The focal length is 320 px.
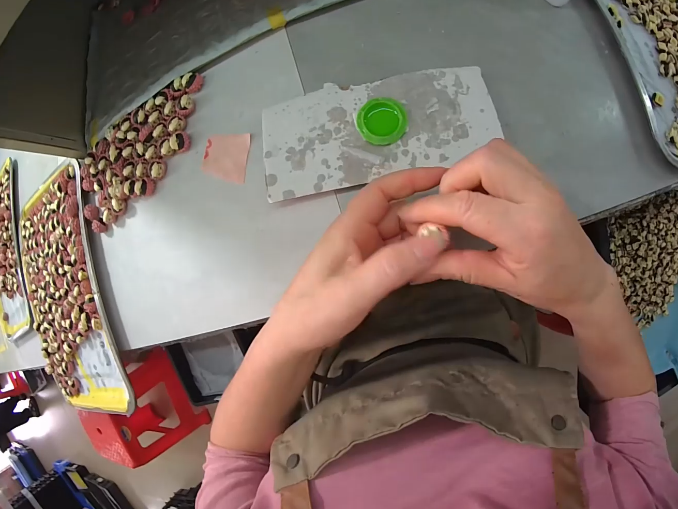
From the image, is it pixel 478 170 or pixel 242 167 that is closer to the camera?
pixel 478 170

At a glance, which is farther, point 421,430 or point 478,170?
point 421,430

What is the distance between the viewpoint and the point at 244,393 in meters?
0.244

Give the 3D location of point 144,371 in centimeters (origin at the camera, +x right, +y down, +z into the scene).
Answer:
(-84.2, 49.6, 110.9)

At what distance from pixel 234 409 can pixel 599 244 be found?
1.788ft

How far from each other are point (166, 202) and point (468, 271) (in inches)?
11.38

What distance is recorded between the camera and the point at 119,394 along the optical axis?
0.346 m

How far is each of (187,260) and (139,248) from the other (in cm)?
7.6

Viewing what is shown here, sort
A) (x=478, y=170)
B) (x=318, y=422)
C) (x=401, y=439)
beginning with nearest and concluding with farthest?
(x=478, y=170)
(x=401, y=439)
(x=318, y=422)

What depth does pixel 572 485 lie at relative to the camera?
0.116 meters

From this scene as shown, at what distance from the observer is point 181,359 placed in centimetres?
80.4

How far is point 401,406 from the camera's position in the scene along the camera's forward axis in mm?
181

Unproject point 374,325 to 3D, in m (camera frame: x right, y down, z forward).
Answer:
(0.042, 0.086, 0.375)

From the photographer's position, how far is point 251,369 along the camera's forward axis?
23.1cm

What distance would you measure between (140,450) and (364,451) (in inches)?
51.07

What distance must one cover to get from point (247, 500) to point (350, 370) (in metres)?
0.197

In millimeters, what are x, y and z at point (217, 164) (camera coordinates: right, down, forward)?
(-116, -85, 278)

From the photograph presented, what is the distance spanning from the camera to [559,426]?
0.155 m

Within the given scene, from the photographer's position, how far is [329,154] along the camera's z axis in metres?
0.242

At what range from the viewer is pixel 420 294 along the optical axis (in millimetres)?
355

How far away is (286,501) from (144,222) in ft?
0.987

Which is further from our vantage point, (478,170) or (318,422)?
(318,422)

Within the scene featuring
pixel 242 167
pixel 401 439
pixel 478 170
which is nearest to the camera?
pixel 478 170
